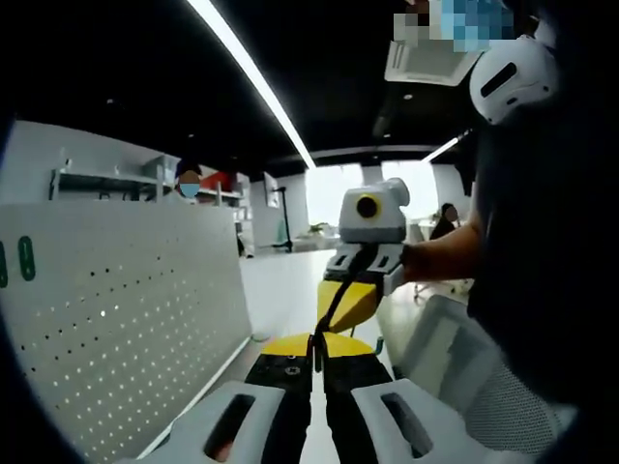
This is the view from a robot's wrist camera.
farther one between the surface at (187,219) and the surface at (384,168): the surface at (384,168)
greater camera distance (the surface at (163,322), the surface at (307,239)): the surface at (307,239)
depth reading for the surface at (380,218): 21 centimetres
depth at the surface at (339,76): 209 centimetres
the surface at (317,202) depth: 526 centimetres
